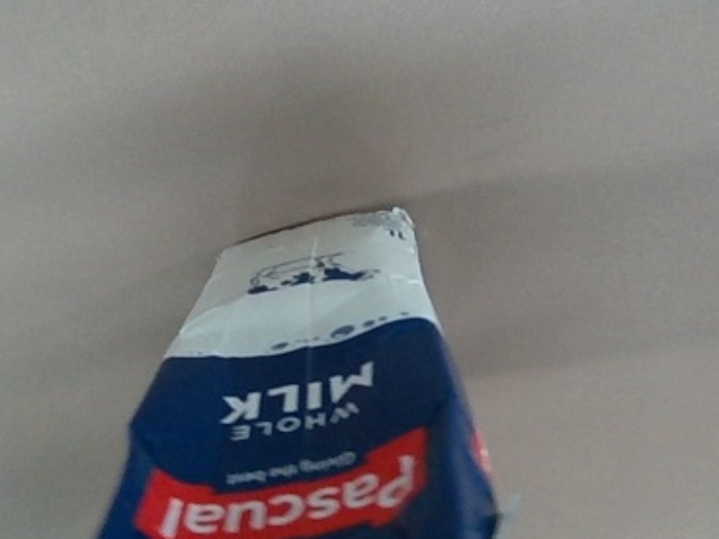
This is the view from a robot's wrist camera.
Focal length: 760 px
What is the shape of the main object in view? It is a box shape with flat sides.
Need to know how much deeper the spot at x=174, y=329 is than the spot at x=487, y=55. 41 mm.
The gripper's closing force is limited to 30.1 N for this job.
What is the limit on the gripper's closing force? The closing force is limited to 30.1 N.
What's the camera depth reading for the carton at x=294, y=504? 124 mm.
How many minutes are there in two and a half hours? There are 150 minutes in two and a half hours.
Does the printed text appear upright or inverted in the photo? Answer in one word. Inverted
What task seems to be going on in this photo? The camera seems to be viewing a drink container up close, perhaps to pick it up or move it.
